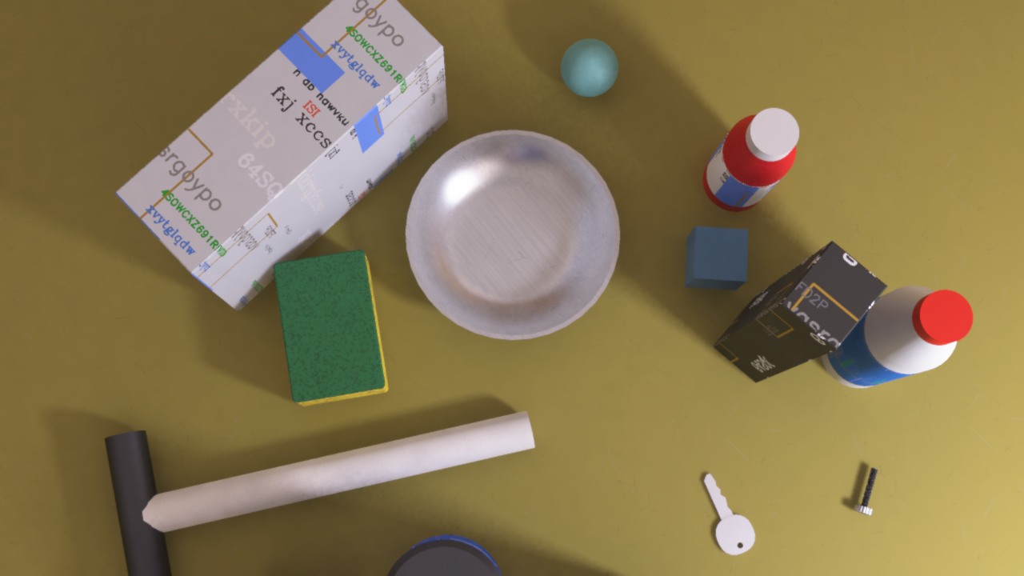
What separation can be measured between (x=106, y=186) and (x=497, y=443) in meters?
0.323

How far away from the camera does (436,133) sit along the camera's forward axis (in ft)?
2.889

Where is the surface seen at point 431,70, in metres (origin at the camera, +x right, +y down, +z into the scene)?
(-0.049, -0.131, 0.759)

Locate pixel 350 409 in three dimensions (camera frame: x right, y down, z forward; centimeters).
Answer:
(-10.9, 8.2, 84.7)

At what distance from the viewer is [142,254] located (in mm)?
860

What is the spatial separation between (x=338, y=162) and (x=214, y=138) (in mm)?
76

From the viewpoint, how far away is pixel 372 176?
2.776 feet

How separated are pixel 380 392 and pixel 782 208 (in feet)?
1.005

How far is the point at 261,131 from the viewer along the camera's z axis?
72.7 cm

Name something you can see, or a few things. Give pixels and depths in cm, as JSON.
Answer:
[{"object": "box", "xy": [801, 314], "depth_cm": 67.0}, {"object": "bottle", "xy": [751, 159], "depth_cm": 78.2}]

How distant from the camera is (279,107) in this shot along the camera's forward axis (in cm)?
73.0

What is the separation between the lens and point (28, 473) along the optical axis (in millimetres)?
833

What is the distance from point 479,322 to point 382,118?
0.159 metres

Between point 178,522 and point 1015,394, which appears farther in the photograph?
point 1015,394

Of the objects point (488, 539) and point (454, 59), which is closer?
point (488, 539)

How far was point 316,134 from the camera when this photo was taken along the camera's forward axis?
2.387ft

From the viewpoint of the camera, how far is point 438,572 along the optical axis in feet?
2.374
